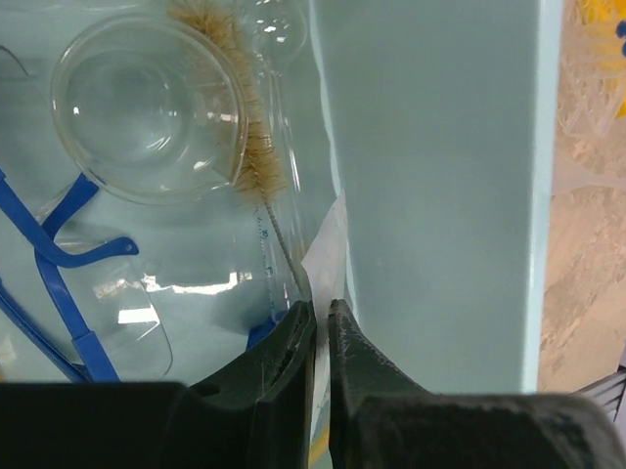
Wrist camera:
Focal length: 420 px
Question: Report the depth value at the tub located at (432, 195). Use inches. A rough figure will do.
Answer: Approximately 6 inches

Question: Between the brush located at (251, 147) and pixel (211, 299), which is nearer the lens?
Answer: The brush located at (251, 147)

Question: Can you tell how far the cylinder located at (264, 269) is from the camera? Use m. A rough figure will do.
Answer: Approximately 0.23 meters

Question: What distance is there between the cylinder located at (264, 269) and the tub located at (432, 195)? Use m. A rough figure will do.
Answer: Approximately 0.11 meters

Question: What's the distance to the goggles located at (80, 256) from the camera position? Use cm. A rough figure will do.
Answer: Approximately 18 centimeters

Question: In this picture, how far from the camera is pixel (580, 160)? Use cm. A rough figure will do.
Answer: Approximately 41 centimeters

